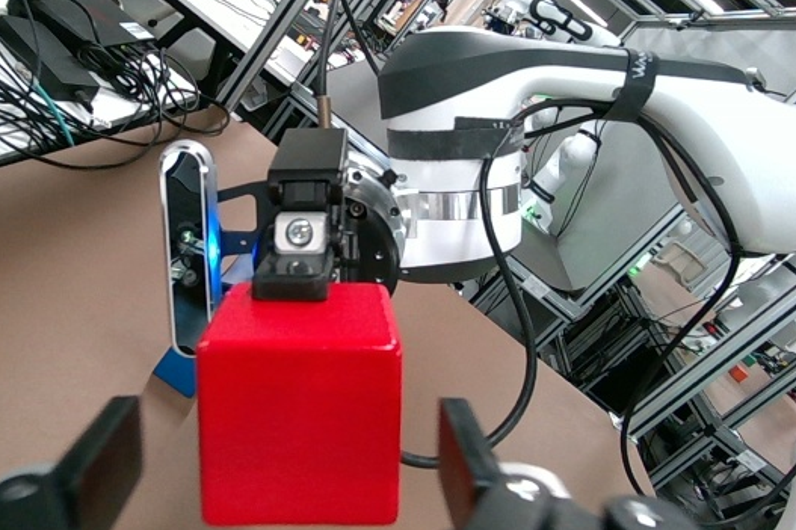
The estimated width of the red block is 6.8 centimetres.
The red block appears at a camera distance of 19.4 centimetres.
